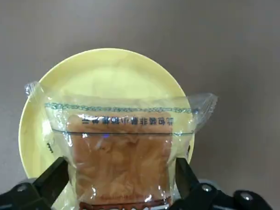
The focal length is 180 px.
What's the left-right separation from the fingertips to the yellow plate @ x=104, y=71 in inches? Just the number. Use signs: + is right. -1.0
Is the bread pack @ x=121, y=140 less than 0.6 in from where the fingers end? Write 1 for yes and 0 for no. 0
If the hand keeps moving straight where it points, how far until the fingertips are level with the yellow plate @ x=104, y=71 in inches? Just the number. 2.3
